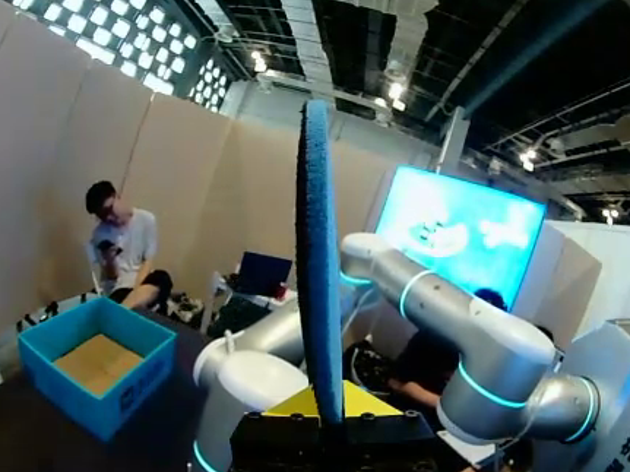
* **camera range to the spot at (241,243):** 8.8 feet
* **camera-to-spot at (589,176) distance:** 15.7 feet
* **the spot at (179,92) camera distance:** 19.0 feet
* **Euclidean the spot at (103,139)–the spot at (557,176):** 27.2 feet
